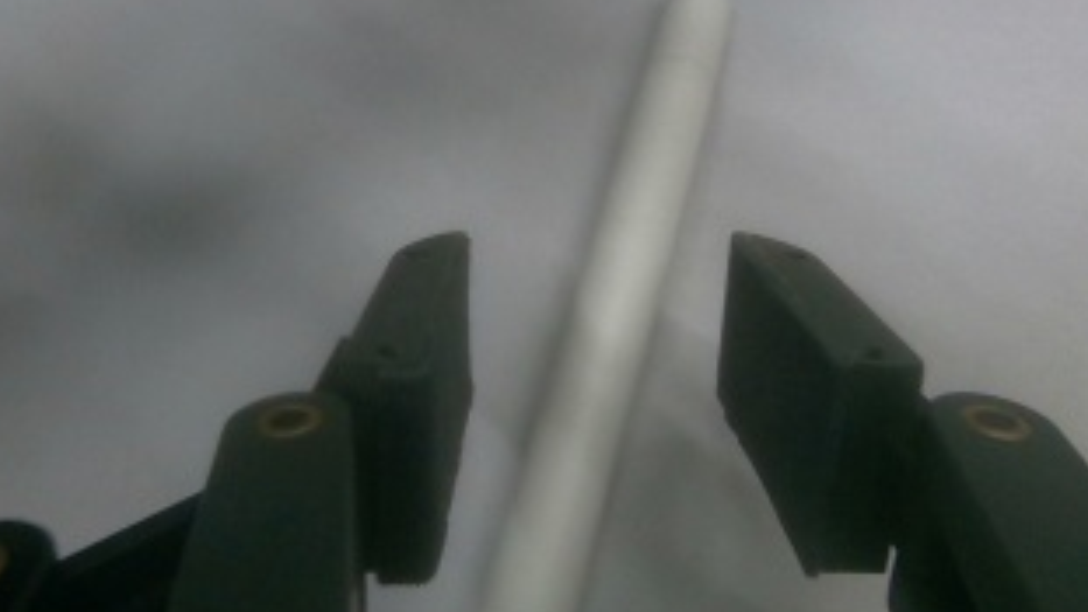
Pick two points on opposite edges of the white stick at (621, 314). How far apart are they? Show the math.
True size ~ 1.2 cm
Endpoints: (573, 301), (651, 323)
Size in the image = sqrt((651 - 573)**2 + (323 - 301)**2) = 81 px
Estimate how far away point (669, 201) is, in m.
0.120
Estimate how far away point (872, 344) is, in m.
0.070
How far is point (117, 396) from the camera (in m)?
0.121
